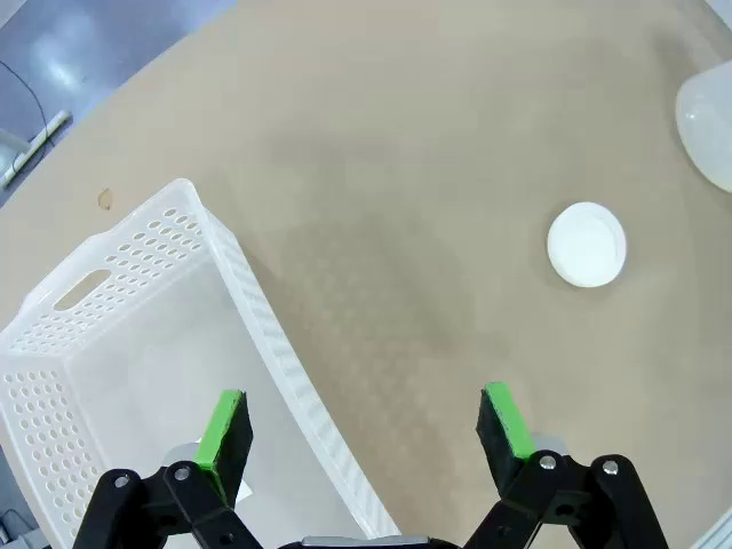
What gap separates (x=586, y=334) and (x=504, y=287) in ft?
0.204

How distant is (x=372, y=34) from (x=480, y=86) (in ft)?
0.303

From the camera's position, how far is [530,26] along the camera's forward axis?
266 mm

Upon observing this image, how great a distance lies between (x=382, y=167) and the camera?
0.856 ft

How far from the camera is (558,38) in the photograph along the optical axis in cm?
26.2

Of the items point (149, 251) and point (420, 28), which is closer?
point (149, 251)

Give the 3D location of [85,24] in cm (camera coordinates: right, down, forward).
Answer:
(-137.8, -127.2, 140.9)

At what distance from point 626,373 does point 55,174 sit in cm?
48.3

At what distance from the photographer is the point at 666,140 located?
24.3 centimetres

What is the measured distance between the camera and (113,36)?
1.366 meters

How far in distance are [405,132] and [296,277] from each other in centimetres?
12.0

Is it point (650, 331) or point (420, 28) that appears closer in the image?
point (650, 331)

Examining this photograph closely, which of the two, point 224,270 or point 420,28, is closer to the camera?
point 224,270

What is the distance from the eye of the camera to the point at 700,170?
0.233 meters

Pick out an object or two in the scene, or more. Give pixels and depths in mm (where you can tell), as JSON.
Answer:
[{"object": "white cap", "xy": [586, 243], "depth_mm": 234}, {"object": "worktop", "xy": [378, 137], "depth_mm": 264}, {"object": "frosted flask", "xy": [711, 120]}, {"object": "white basket", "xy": [150, 276], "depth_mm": 245}]

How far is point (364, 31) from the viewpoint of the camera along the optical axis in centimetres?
27.7

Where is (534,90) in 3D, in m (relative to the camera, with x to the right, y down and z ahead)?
(0.123, -0.137, 0.258)

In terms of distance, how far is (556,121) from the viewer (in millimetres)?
254
